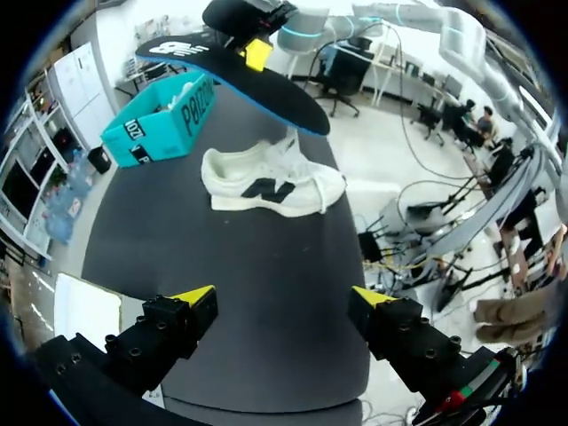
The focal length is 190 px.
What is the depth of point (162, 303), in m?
0.064
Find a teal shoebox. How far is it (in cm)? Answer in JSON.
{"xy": [146, 133], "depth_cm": 35.5}
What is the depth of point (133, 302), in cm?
25.6
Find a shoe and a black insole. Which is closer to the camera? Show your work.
Shoe: pixel (269, 177), depth ≈ 31.4 cm
Black insole: pixel (269, 89), depth ≈ 16.5 cm
Compare the depths: 16.5 < 31.4
Closer to the camera: black insole
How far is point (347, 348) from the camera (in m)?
0.257
